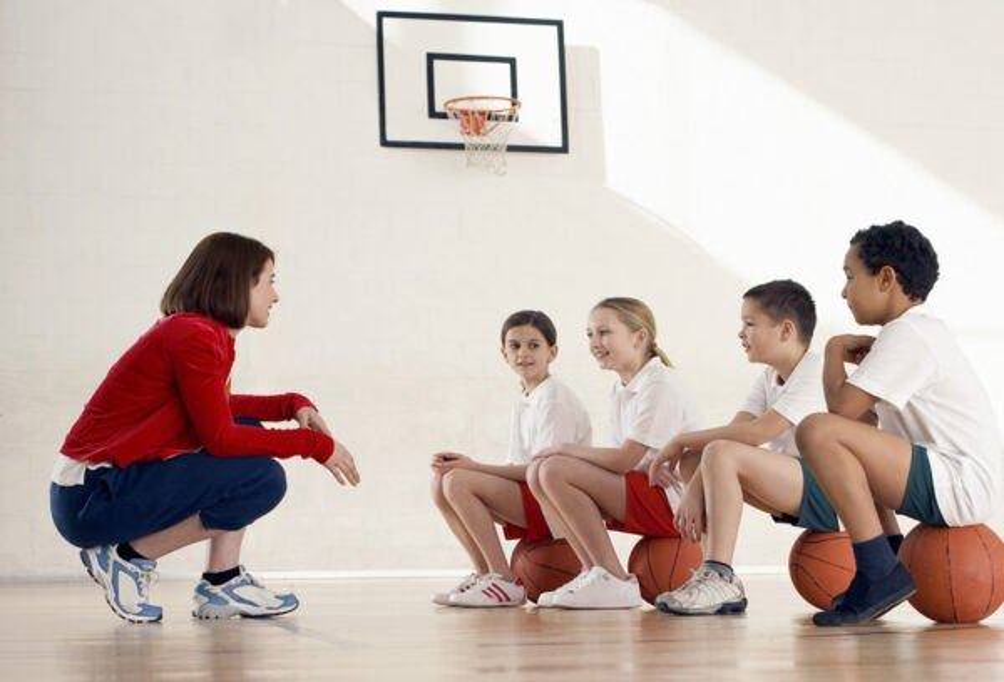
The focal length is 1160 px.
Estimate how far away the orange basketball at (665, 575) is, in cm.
321.5
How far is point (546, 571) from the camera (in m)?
3.461
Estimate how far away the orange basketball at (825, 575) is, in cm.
296.5
